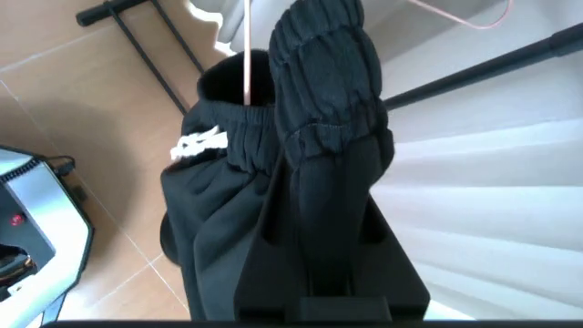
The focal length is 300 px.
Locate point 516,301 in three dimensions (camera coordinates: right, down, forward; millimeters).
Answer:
(712, 420, 893)

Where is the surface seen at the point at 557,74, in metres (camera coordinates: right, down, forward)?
(0.459, -0.157, 0.486)

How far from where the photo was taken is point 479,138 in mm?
670

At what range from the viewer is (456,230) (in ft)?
3.029

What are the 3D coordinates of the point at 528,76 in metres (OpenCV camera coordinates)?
(0.440, -0.165, 0.524)

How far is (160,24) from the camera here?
1201mm

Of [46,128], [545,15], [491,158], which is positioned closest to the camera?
[545,15]

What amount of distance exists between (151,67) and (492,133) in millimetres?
1180

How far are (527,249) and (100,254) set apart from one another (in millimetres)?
1361

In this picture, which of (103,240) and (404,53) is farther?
(103,240)

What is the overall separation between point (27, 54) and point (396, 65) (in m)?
1.221

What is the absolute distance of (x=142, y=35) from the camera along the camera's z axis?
3.828 ft

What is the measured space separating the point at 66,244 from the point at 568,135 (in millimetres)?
1223

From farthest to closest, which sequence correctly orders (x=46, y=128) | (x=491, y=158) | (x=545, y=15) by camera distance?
(x=46, y=128)
(x=491, y=158)
(x=545, y=15)

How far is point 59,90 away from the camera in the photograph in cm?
103.9

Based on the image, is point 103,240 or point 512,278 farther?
point 103,240

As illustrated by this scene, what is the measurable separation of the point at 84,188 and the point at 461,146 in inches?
48.56

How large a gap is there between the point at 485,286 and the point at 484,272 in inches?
2.93

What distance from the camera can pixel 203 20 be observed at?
4.207 feet

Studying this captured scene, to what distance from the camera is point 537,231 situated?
689mm

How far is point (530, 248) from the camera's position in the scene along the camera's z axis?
733 millimetres

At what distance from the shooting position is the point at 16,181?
78.9 cm
